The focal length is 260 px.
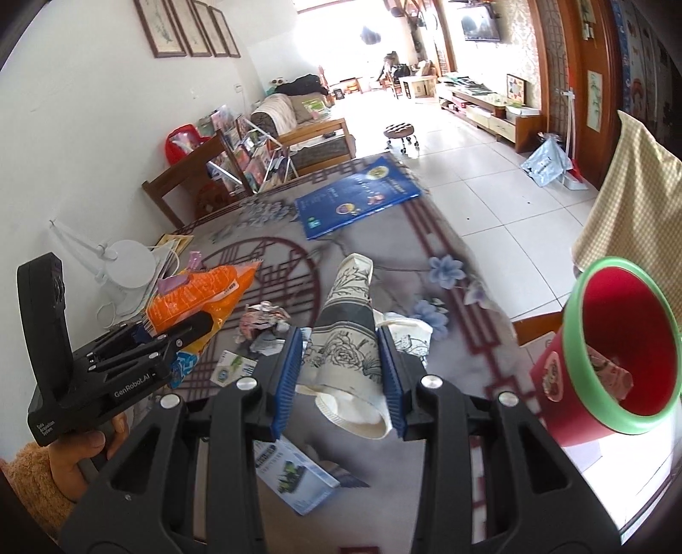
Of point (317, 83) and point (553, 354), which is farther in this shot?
point (317, 83)

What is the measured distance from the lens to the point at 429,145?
2.362 m

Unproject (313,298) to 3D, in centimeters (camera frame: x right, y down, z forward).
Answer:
(-4.2, 4.9, 41.6)

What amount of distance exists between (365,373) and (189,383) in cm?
40.4

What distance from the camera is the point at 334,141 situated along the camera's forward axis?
1.984 metres

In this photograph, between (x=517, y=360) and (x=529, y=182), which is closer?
(x=517, y=360)

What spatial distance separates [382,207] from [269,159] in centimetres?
139.2

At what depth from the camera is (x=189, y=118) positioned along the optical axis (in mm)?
1182

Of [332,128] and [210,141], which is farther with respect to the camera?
[332,128]

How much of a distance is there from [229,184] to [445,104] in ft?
10.761

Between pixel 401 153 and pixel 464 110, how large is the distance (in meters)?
1.177

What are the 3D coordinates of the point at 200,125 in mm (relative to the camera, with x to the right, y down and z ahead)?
(-770, -789, 1156)

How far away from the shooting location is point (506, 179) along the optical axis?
65.39 inches

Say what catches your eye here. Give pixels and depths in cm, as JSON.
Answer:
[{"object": "orange bag", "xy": [196, 294], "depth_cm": 18.3}, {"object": "patterned table", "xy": [431, 239], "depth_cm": 42.5}, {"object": "blue book", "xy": [358, 200], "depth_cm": 55.2}, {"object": "flat carton", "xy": [294, 473], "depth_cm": 20.1}, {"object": "squashed paper cup", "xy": [348, 328], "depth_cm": 11.5}]

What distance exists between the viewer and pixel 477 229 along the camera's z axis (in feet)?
4.610

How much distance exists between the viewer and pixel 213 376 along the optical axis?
316mm

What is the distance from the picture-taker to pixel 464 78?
2.510 meters

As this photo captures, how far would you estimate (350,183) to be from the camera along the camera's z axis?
0.615 metres
